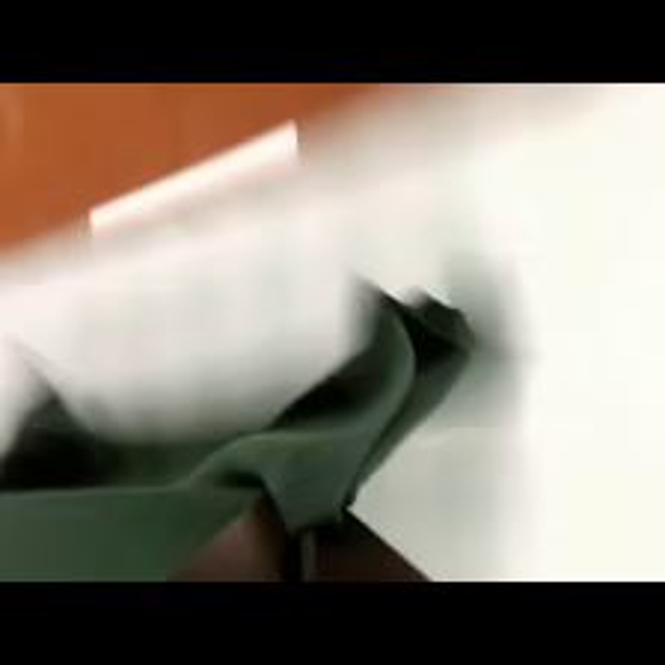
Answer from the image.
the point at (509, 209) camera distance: 46.6 cm
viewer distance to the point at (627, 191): 43.7 cm
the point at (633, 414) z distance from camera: 42.3 cm
